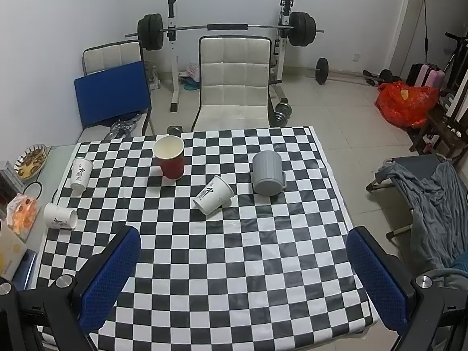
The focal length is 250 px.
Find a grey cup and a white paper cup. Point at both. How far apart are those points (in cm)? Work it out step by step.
Grey cup: at (267, 174), depth ≈ 66.4 cm
White paper cup: at (213, 195), depth ≈ 63.2 cm
Gap across the image ≈ 15.1 cm
Depth gap = 66.4 - 63.2 = 3.2 cm
Distance = √(gap across the image² + depth gap²) = √(15.1² + 3.2²) = 15.4 cm
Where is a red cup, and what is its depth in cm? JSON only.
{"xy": [169, 158], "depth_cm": 65.7}
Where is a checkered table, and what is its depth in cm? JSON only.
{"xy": [225, 270], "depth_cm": 55.4}
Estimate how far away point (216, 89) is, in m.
1.462
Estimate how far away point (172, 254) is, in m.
0.572
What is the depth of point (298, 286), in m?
0.528
